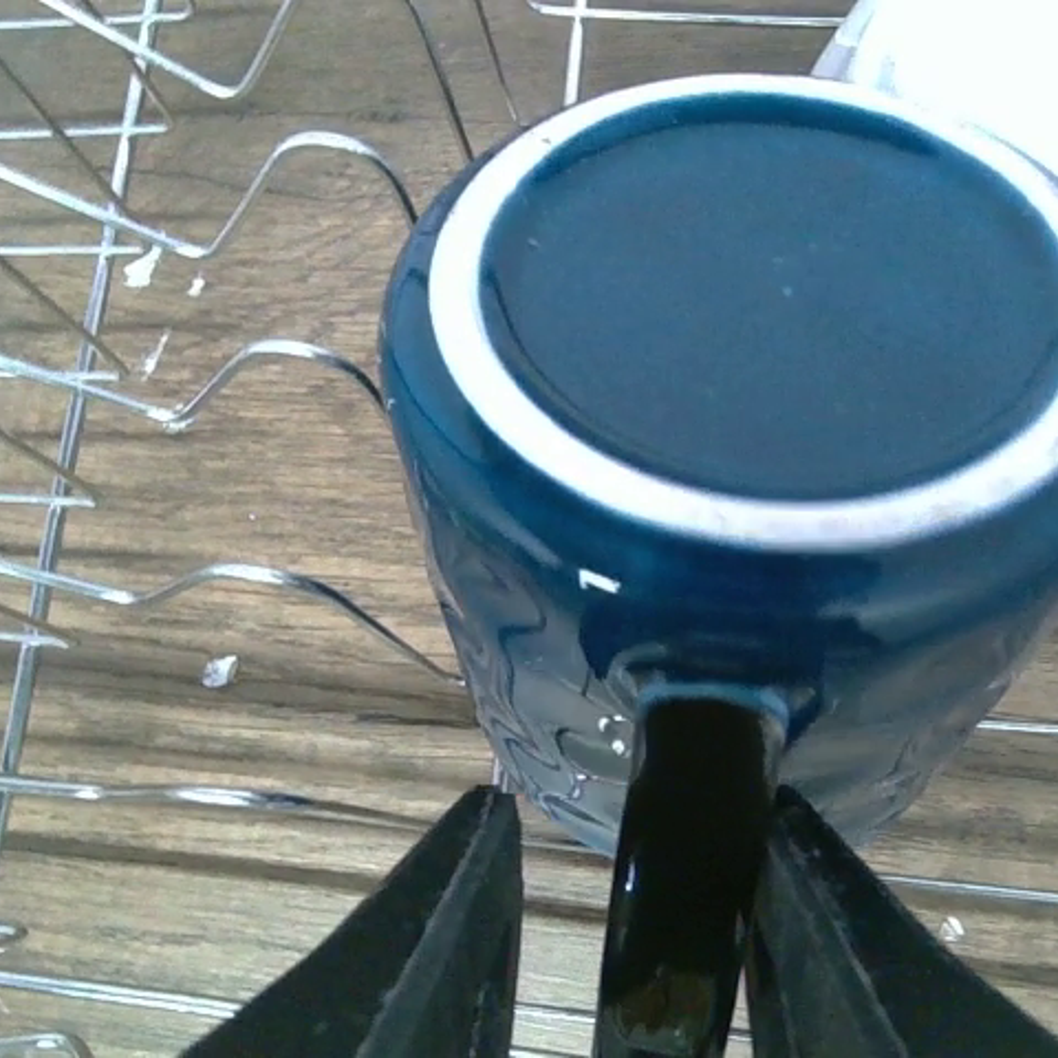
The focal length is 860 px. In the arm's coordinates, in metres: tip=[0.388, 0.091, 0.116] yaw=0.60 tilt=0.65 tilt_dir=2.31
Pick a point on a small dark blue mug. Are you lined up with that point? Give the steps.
Small dark blue mug: at (776, 287)
Where the gripper would land if lowered straight down: (631, 839)
Gap right in the picture ≈ 0.017 m
Gap up in the picture ≈ 0.056 m
Picture right, in the arm's axes = (cos(yaw), sin(yaw)) = (cos(0.60), sin(0.60)) = (0.825, 0.565)
Picture up, in the arm's axes = (-sin(yaw), cos(yaw)) = (-0.565, 0.825)
Move = gap right × picture right + gap up × picture up = 0.017 × (0.825, 0.565) + 0.056 × (-0.565, 0.825) = (-0.018, 0.056) m
New position = tip + move = (0.388, 0.091) + (-0.018, 0.056) = (0.370, 0.147) m
Distance to move = √((-0.018)² + 0.056²) = 0.059 m
Lined up (within 0.02 m)? 0.059 ≥ 0.02, so no
